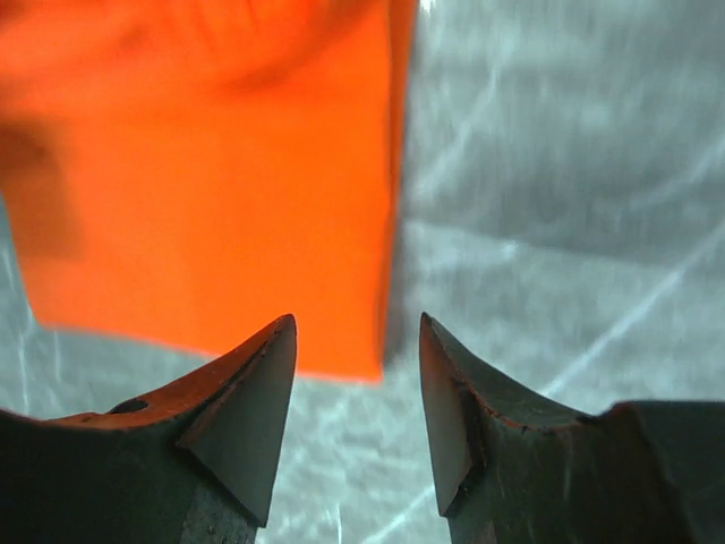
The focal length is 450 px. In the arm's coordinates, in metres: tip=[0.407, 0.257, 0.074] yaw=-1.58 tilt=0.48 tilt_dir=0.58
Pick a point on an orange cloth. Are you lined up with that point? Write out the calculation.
Orange cloth: pixel (199, 150)
Spot straight below the gripper: (392, 261)
Offset right in the picture ≈ -0.078 m
Offset up in the picture ≈ 0.045 m
Picture right, in the arm's axes = (cos(yaw), sin(yaw)) = (cos(-1.58), sin(-1.58)) = (-0.009, -1.000)
Picture up, in the arm's axes = (-sin(yaw), cos(yaw)) = (1.000, -0.009)
Move = offset right × picture right + offset up × picture up = -0.078 × (-0.009, -1.000) + 0.045 × (1.000, -0.009) = (0.046, 0.078) m
New position = tip + move = (0.407, 0.257) + (0.046, 0.078) = (0.453, 0.335) m
Distance to move = √(0.046² + 0.078²) = 0.091 m
Lined up (within 0.02 m)? 0.091 ≥ 0.02, so no
